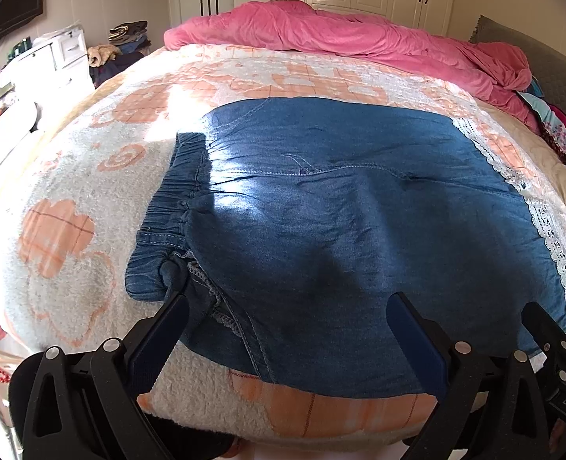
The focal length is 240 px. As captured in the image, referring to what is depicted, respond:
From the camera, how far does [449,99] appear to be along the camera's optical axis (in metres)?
0.456

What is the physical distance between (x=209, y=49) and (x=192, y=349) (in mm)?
713

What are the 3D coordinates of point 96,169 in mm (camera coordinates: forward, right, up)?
(231, -233, 75)

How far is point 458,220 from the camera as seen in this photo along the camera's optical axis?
189mm

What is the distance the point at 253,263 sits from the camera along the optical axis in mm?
146

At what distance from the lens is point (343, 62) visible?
21.55 inches

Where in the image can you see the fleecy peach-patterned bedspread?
(73, 198)

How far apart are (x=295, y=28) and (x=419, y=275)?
2.636ft

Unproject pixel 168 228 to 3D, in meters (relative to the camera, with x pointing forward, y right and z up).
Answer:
(0.153, -0.078, 0.001)

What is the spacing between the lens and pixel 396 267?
159 mm

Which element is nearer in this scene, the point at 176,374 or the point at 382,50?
the point at 176,374

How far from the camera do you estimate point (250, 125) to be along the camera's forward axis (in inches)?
9.85

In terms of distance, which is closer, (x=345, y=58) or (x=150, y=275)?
(x=150, y=275)

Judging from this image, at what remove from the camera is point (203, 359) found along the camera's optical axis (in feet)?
0.436

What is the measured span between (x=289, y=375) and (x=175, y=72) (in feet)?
2.078

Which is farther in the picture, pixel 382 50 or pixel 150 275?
pixel 382 50

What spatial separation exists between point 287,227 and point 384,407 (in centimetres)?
14.6

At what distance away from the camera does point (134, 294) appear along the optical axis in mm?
131
